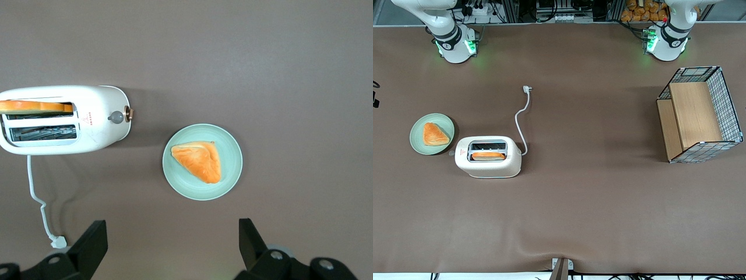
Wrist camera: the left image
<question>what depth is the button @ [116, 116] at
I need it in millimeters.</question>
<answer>422 mm</answer>
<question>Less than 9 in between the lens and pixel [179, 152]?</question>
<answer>no</answer>
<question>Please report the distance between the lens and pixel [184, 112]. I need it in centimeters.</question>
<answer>56.2 cm</answer>
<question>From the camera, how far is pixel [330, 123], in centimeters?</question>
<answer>55.5 cm</answer>
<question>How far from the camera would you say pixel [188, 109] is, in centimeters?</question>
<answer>56.0 cm</answer>
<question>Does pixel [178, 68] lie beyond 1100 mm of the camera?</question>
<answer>no</answer>
